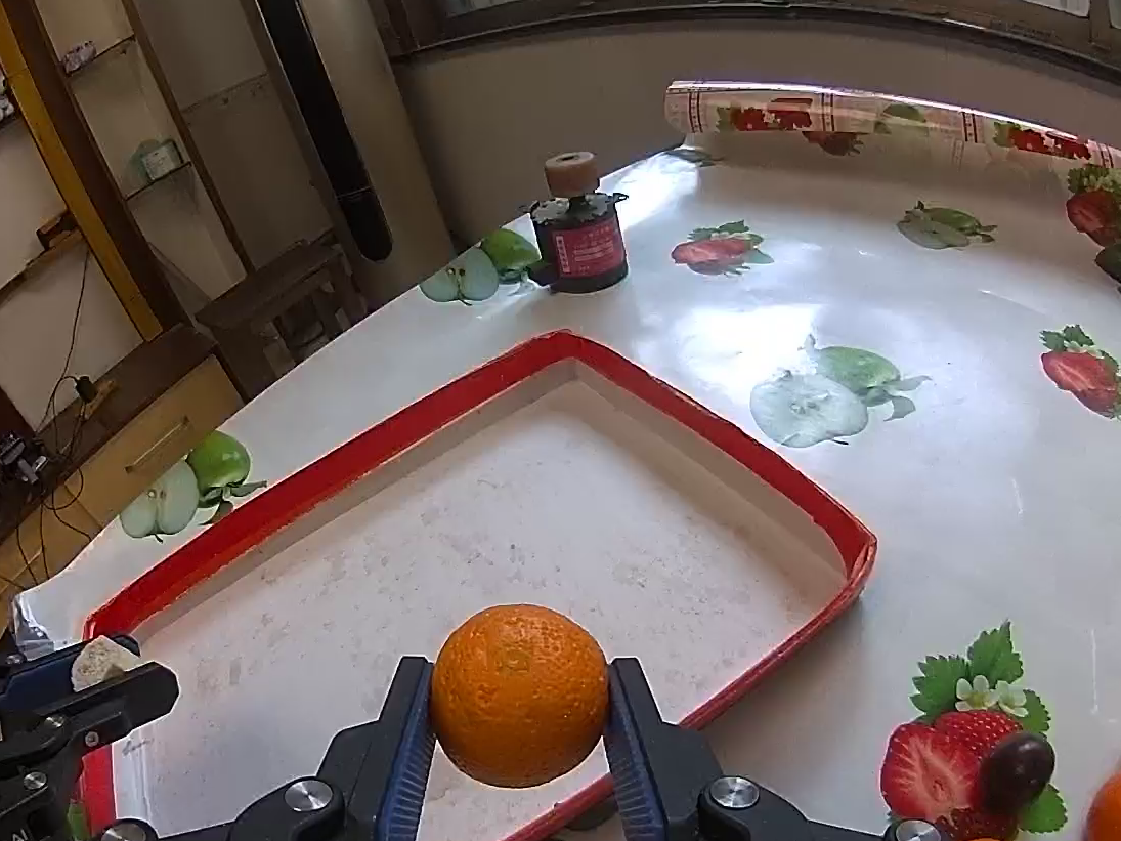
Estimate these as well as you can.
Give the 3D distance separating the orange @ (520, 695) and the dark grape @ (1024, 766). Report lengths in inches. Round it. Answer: about 6 inches
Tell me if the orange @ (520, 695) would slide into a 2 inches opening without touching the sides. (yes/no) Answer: yes
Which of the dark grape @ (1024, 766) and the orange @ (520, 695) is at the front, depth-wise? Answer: the orange
